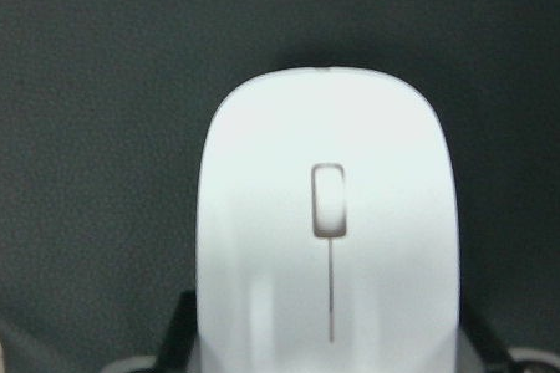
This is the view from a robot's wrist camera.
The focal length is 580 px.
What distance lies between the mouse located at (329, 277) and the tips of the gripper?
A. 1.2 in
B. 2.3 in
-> A
